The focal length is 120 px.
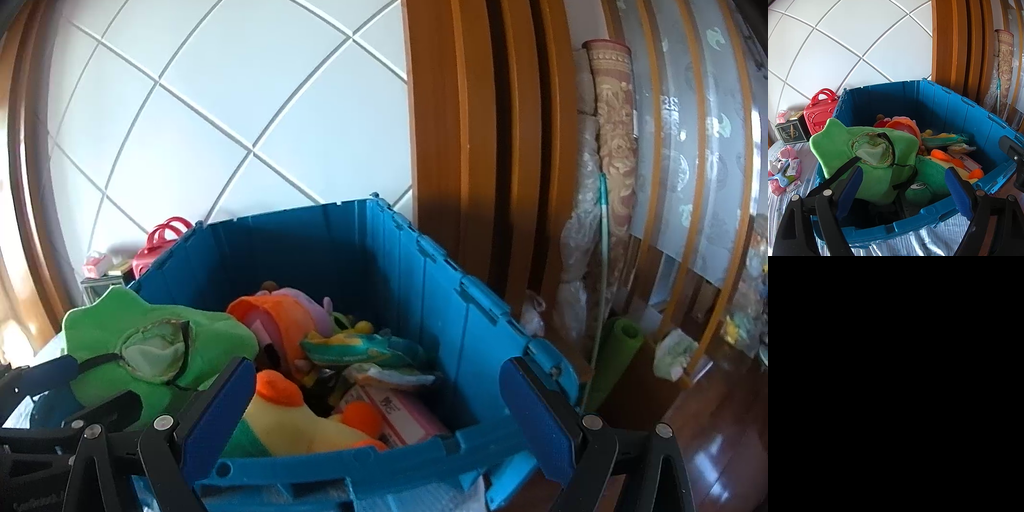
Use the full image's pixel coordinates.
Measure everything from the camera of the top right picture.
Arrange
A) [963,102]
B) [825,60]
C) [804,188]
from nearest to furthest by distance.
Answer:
[963,102] < [804,188] < [825,60]

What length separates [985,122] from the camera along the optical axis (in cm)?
27.2

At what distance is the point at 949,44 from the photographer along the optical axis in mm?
576

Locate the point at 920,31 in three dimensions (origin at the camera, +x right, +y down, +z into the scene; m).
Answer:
(0.145, -0.624, 0.606)

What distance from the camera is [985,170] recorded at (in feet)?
0.900

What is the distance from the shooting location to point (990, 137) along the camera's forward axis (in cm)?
26.0

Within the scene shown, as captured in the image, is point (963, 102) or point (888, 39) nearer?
point (963, 102)

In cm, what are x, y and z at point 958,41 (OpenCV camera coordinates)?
(35.3, -52.2, 52.7)

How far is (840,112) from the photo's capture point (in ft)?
1.057

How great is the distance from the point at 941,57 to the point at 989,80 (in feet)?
1.492

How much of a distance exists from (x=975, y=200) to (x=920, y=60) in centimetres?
83.2

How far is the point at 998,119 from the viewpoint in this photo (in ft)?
0.762

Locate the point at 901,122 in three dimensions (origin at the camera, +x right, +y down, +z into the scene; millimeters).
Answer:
(16, -15, 336)

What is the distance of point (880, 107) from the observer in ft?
2.001

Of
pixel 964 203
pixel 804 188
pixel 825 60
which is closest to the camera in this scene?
pixel 964 203

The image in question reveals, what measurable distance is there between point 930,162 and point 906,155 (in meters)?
0.053

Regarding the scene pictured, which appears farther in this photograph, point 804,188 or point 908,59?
point 908,59

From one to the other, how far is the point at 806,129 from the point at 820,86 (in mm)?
304

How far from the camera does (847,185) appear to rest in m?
0.080

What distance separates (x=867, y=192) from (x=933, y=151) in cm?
14.5

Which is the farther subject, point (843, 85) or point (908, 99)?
point (843, 85)

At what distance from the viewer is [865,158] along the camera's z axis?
19.3cm

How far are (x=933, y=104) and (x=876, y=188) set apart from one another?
45.0 cm
